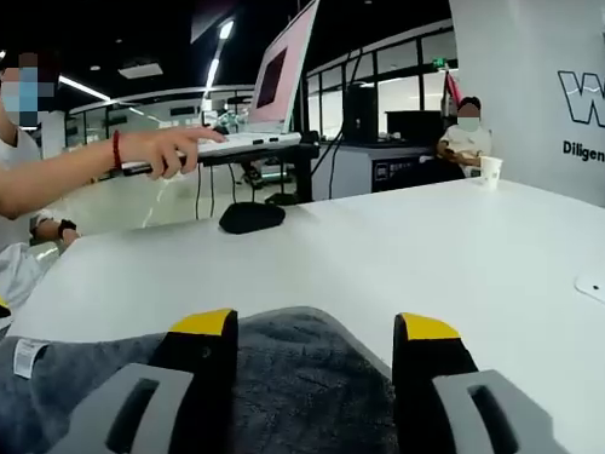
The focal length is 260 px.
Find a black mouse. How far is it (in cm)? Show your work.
Position in the image: (253, 217)
Endpoints: (220, 218), (283, 218)
Size in pixels = 283 − 220 = 63 px
True size ≈ 9.5 cm
Depth = focal length × true size / size in pixels = 260 × 9.5 / 63 = 39.2 cm
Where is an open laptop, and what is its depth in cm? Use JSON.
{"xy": [271, 90], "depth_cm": 47.6}
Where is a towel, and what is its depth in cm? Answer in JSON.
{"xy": [307, 404], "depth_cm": 10.4}
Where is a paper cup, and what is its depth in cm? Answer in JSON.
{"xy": [491, 168], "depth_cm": 59.3}
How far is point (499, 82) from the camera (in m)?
1.755
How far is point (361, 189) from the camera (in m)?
2.229
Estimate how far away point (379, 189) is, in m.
2.137
